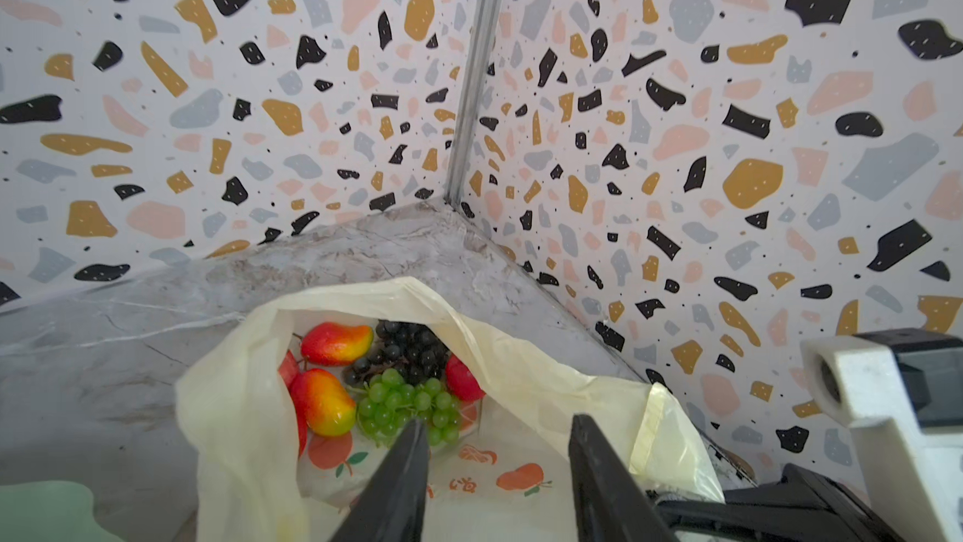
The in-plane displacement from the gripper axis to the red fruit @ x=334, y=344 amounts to 20.0 centimeters left and 23.6 centimeters down.
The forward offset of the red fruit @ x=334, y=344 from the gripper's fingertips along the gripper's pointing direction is 28.0 centimeters.
